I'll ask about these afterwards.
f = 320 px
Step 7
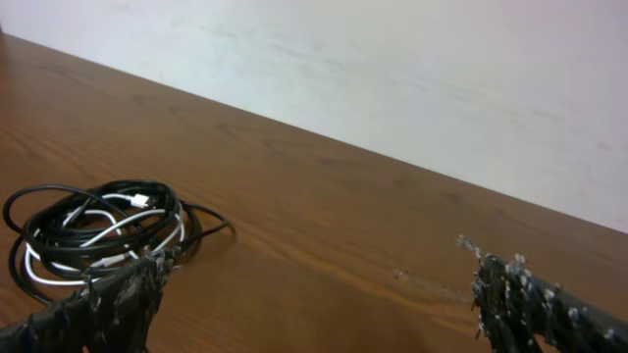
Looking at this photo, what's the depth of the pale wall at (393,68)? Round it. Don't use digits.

fifty-five centimetres

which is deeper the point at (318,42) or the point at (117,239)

the point at (318,42)

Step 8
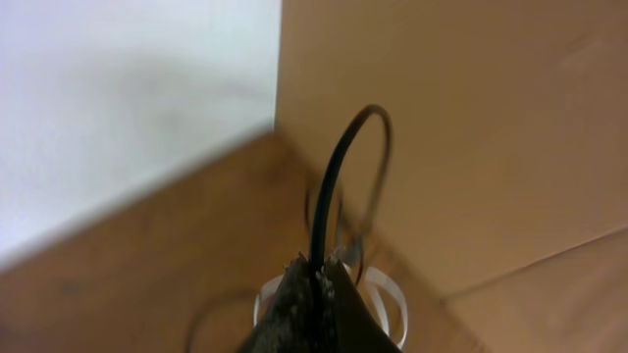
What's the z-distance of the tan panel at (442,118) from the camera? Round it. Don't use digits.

thirty-one centimetres

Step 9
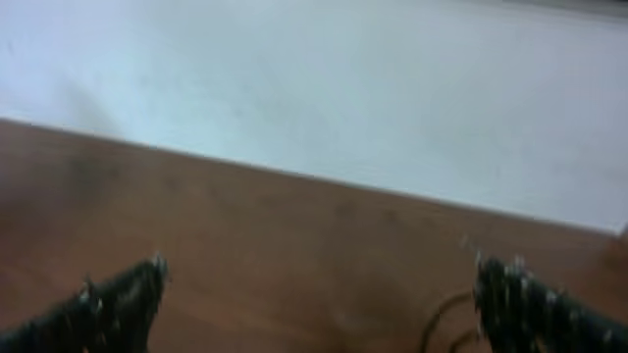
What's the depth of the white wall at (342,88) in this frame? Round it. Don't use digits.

fifty-seven centimetres

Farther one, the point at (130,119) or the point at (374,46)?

the point at (130,119)

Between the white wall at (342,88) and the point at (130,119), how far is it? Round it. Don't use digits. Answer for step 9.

forty-five centimetres

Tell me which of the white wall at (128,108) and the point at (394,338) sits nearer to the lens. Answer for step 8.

the white wall at (128,108)

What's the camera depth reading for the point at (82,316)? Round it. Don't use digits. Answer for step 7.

six centimetres

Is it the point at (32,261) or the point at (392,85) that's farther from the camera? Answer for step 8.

the point at (32,261)

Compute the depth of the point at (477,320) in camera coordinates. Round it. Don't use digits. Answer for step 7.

thirty-two centimetres

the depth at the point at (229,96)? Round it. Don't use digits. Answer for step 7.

sixty-eight centimetres

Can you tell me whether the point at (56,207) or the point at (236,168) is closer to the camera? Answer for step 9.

the point at (56,207)

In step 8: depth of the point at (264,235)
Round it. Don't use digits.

forty-nine centimetres

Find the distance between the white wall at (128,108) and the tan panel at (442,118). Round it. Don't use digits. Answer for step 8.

thirty-five centimetres

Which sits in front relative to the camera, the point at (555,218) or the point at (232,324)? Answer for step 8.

the point at (555,218)

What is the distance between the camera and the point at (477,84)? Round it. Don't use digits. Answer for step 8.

twenty-seven centimetres

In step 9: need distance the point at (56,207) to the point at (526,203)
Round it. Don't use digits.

eighty-six centimetres

